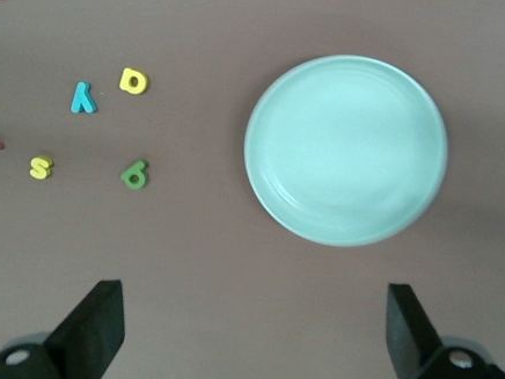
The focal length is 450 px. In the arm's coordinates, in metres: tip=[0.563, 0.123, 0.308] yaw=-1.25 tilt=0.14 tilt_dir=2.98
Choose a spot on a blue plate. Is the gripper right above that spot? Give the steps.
Blue plate: at (346, 146)
Spot straight below the gripper: (294, 118)
Offset right in the picture: about 0.054 m
Offset up in the picture: about -0.031 m
Picture right, in the arm's axes = (cos(yaw), sin(yaw)) = (cos(-1.25), sin(-1.25)) = (0.315, -0.949)
Picture up, in the arm's axes = (-sin(yaw), cos(yaw)) = (0.949, 0.315)
Move = offset right * picture right + offset up * picture up = 0.054 * (0.315, -0.949) + (-0.031) * (0.949, 0.315) = (-0.012, -0.061) m
Target = tip + move = (0.563, 0.123) + (-0.012, -0.061) = (0.551, 0.062) m
Distance to move = sqrt((-0.012)^2 + (-0.061)^2) = 0.062 m
Lined up (within 0.02 m)? 0.062 >= 0.02, so no
